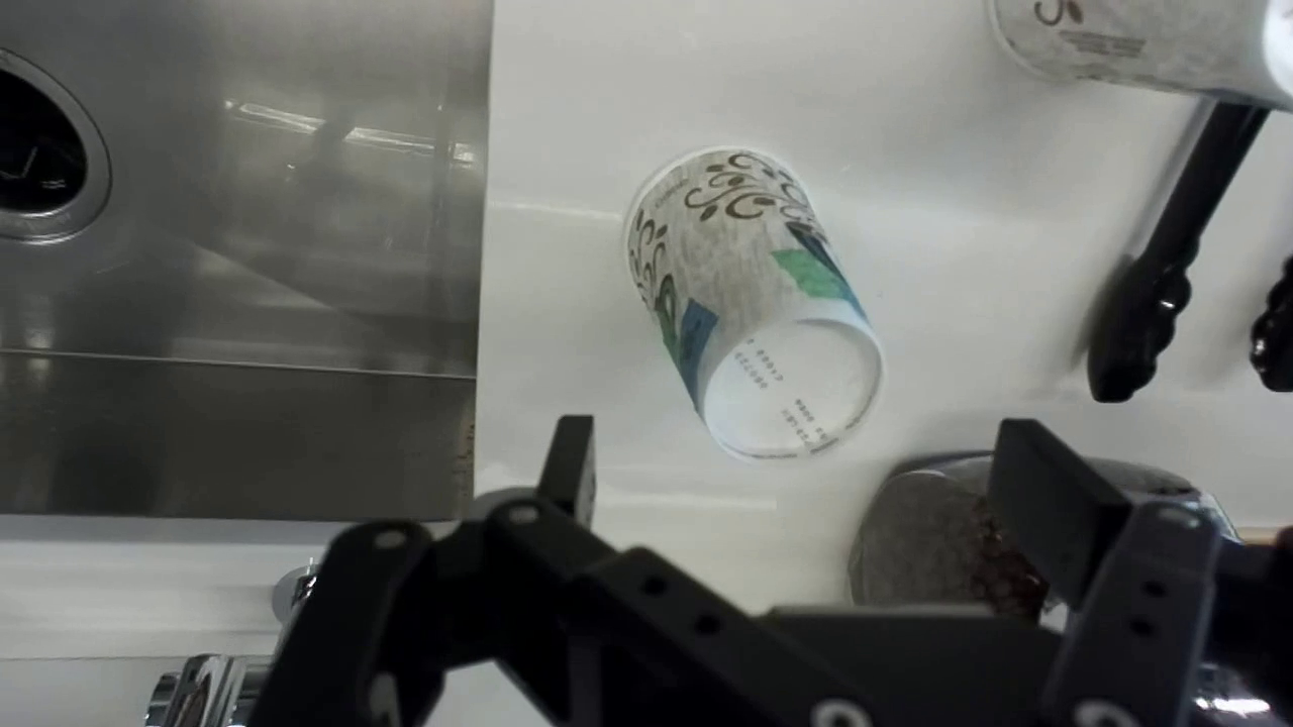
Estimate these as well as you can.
What's the small cup at column 733, row 269's width? Answer in millimetres. Answer: 65
